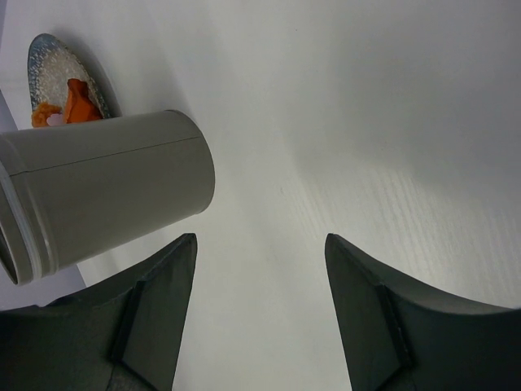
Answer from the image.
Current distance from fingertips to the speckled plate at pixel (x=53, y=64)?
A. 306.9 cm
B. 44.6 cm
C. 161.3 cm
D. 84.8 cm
B
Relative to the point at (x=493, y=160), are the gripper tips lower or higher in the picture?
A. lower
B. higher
A
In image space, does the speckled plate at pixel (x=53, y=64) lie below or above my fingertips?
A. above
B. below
A
